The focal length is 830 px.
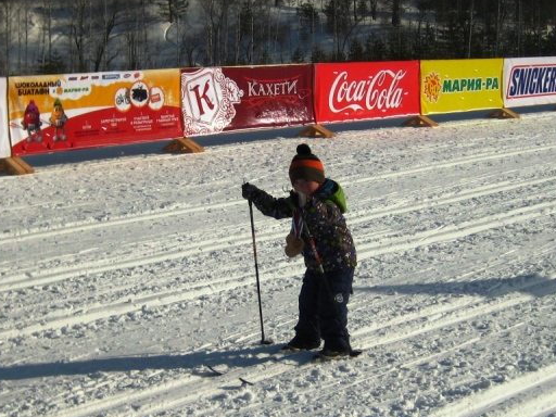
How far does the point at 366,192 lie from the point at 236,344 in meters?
6.04

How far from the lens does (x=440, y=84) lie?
20044mm

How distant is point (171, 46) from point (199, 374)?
135ft

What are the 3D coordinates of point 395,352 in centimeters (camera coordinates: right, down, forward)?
(85, 104, 606)

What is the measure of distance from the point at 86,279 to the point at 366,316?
2.85 meters

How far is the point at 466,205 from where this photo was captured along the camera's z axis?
11.1 metres

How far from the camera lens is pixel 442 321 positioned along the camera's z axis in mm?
6702

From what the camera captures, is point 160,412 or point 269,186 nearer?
point 160,412

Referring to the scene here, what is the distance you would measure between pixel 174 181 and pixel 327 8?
40.0 meters

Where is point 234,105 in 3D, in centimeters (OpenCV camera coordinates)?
(-89, -208, 1672)

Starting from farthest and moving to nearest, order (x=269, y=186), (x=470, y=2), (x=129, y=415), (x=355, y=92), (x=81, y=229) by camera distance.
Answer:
(x=470, y=2) > (x=355, y=92) > (x=269, y=186) > (x=81, y=229) > (x=129, y=415)

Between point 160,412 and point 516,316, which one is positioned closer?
point 160,412

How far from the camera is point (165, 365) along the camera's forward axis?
5886mm

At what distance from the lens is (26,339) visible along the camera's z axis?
6.46 metres

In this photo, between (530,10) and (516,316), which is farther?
(530,10)

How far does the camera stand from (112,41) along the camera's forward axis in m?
44.3

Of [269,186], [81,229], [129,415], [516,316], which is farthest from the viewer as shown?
[269,186]

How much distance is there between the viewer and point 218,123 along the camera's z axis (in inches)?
650

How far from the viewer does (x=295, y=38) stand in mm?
49342

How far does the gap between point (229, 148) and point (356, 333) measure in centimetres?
1020

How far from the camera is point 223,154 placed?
15553mm

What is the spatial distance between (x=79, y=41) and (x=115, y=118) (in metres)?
24.3

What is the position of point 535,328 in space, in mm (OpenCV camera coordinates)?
(1996, 927, 6483)
